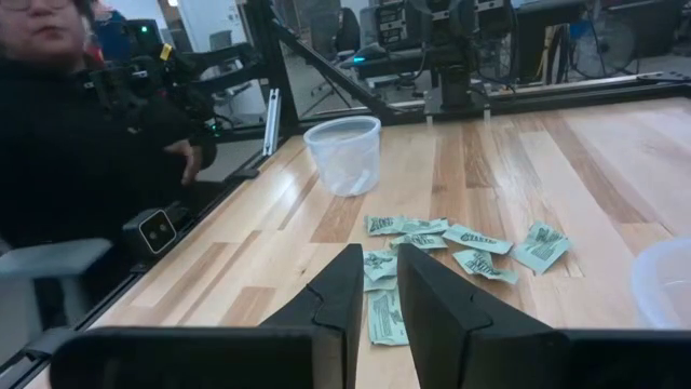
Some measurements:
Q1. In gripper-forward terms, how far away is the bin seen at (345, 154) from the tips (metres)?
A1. 0.343m

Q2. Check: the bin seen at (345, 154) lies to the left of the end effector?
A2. Yes

